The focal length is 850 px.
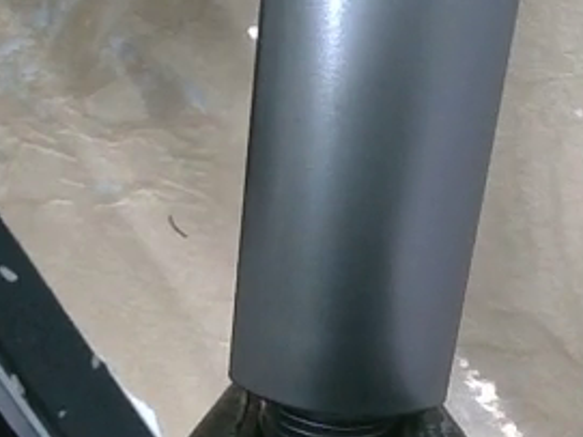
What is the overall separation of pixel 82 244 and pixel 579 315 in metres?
0.119

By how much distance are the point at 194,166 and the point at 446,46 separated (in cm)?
10.8

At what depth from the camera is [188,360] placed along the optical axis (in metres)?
0.211

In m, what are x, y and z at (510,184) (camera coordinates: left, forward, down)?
(-0.047, 0.181, -0.007)

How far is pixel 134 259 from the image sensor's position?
209 millimetres

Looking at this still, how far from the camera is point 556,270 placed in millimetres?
182

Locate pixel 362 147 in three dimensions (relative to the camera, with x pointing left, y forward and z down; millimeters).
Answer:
(-9, 102, -8)

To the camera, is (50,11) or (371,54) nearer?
(371,54)

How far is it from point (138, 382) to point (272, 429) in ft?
0.357

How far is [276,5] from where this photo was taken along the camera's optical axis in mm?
104

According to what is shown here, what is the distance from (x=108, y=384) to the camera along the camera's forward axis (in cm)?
22.3

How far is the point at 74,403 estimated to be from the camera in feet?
0.748

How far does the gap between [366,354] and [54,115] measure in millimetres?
126

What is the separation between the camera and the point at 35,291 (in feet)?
0.738

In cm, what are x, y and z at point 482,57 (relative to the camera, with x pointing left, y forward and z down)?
(-2.3, 10.3, -1.9)

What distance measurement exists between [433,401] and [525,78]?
0.086m

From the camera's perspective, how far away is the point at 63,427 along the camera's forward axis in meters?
0.230

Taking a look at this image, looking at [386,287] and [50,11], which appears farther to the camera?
[50,11]

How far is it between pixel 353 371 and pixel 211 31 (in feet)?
0.351

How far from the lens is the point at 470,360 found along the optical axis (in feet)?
0.627
